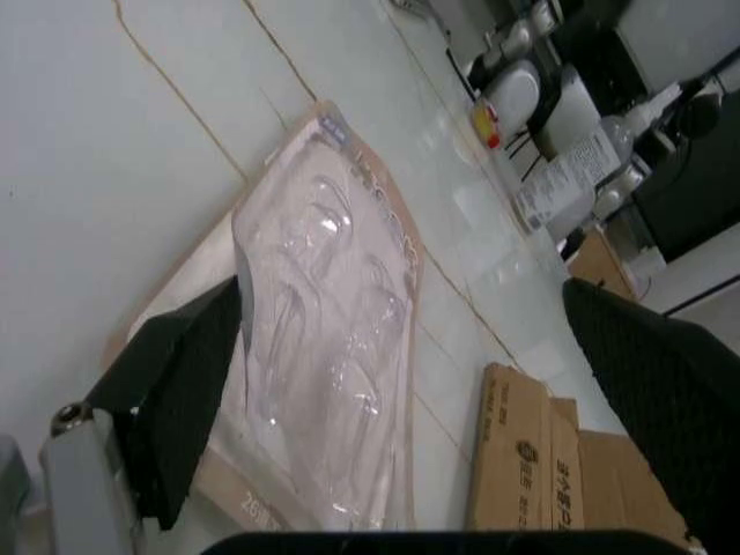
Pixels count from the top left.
[request] Tell me the distance between the camera and the point at column 311, row 47.
[reply] Its depth is about 273 millimeters.
[request] Which one's further back, the point at column 340, row 256 or the point at column 562, row 180?
[reply] The point at column 562, row 180 is deeper.
[request] The point at column 178, row 290 and the point at column 252, row 51: how much farther off is the second one?
[reply] 93 millimeters.
[request] Please report the distance between the lens and the point at column 466, row 140.
[reply] About 511 millimeters from the camera.
[request] What's the camera depth reading for the point at column 686, row 294?
[reply] The camera is 1726 millimeters from the point at column 686, row 294.
[request] Between the point at column 686, row 294 and the point at column 562, row 180, what's the distance?
[reply] Roughly 1715 millimeters.
